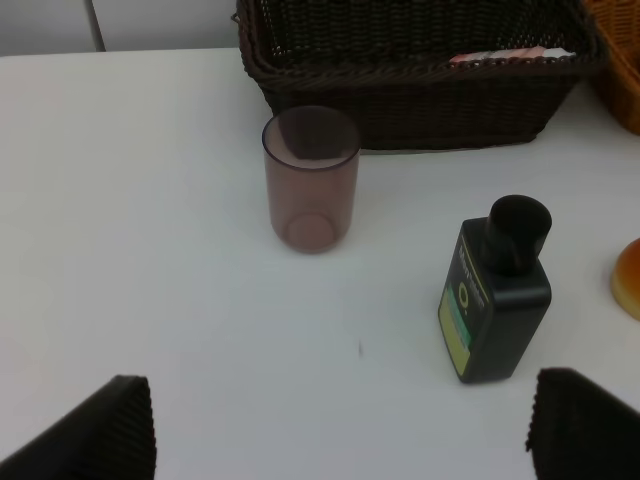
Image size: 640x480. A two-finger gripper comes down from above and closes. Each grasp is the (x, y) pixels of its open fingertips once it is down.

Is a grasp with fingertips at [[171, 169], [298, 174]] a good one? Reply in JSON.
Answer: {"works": false, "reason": "slips"}

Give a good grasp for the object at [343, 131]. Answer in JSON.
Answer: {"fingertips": [[249, 167], [371, 171]]}

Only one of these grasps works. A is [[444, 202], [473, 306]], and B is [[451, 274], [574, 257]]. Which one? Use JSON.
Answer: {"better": "B", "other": "slips"}

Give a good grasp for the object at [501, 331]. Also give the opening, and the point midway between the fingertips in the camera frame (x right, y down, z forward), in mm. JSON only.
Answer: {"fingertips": [[438, 246], [569, 241]], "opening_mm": 76, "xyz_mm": [102, 0, 347]}

